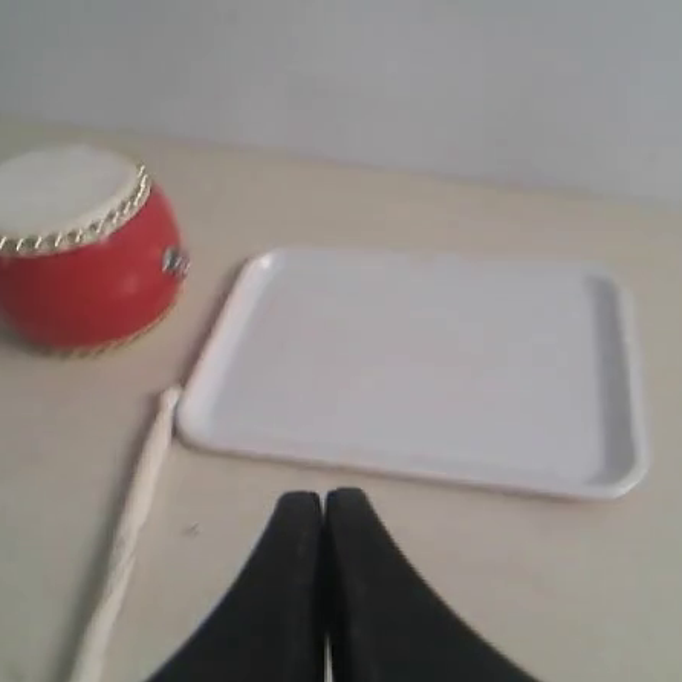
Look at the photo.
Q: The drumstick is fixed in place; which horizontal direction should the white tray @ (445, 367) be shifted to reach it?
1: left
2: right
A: 1
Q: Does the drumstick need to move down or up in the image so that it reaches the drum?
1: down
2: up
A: 2
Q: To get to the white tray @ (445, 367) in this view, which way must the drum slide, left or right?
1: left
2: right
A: 2
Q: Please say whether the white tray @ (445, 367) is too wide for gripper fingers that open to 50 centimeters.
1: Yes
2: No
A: 2
